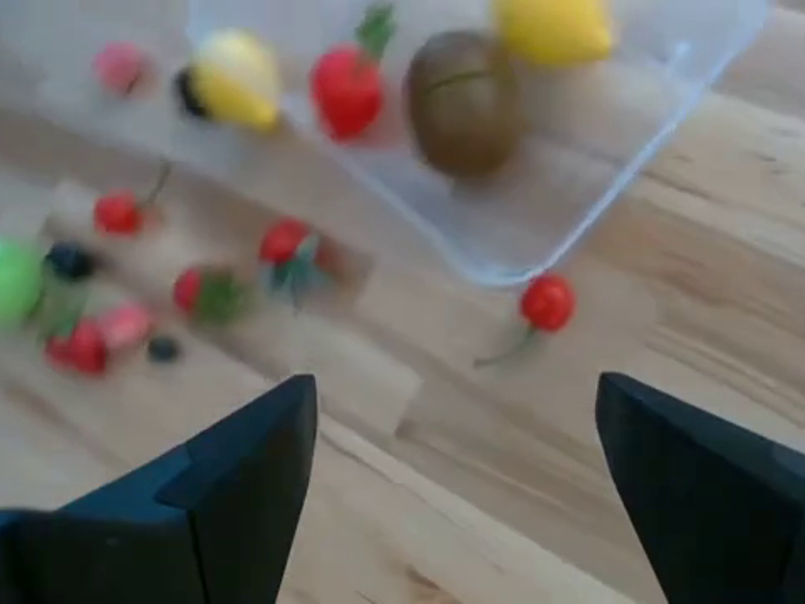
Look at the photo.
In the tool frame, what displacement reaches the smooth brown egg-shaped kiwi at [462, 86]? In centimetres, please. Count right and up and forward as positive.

+1, +6, +15

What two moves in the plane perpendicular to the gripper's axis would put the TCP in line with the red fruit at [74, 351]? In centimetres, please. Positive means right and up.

-21, -8

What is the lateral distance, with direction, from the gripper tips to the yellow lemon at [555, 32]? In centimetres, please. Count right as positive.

+5

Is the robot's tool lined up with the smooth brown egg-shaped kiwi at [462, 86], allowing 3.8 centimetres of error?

Nope.

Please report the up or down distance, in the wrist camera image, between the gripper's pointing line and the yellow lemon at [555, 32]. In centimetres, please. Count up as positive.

+8

